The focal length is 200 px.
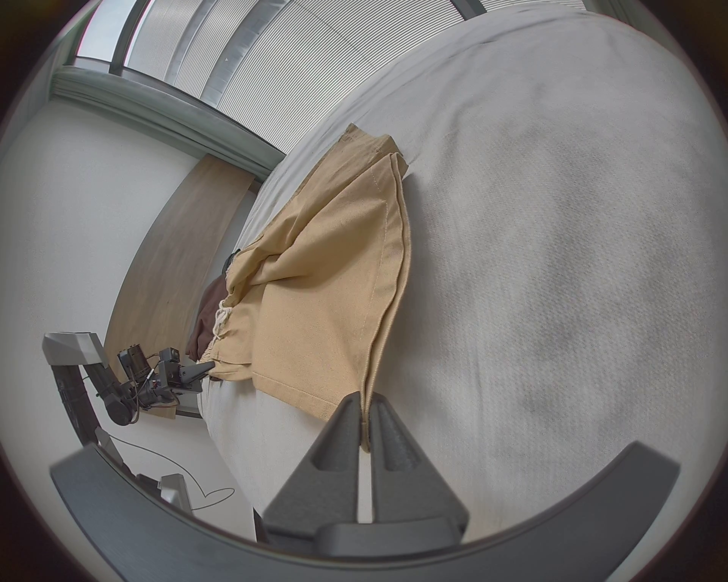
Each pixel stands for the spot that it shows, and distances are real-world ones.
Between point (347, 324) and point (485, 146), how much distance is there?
0.181 metres

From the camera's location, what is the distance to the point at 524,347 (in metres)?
0.076

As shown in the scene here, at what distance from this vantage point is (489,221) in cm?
10.7

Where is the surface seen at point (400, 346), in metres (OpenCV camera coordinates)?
(0.025, 0.037, 0.127)

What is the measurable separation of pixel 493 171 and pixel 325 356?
7.37 inches

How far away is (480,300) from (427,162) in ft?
0.466

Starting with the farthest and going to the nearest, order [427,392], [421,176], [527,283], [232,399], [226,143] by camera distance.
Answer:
[226,143], [232,399], [421,176], [427,392], [527,283]

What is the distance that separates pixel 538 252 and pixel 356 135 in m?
0.346

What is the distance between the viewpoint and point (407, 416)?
0.106 metres

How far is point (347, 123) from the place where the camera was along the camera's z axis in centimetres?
40.7

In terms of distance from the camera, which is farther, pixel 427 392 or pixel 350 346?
pixel 350 346

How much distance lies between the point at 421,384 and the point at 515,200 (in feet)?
0.421

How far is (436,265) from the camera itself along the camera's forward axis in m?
0.127

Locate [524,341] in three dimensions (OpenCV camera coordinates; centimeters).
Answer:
(7.8, 2.5, 7.7)

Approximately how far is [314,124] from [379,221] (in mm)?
1272

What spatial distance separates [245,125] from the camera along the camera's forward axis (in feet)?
2.911

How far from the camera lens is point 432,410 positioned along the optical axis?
98 millimetres

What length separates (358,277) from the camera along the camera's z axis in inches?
5.95

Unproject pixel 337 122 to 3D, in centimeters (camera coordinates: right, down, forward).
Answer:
(-8.1, -52.4, 49.2)

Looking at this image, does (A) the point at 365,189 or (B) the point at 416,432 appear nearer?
(B) the point at 416,432

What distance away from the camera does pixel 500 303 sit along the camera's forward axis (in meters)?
0.092

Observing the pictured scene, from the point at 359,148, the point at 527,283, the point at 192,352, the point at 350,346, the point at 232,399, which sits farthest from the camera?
the point at 192,352

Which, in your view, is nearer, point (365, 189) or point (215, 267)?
point (365, 189)
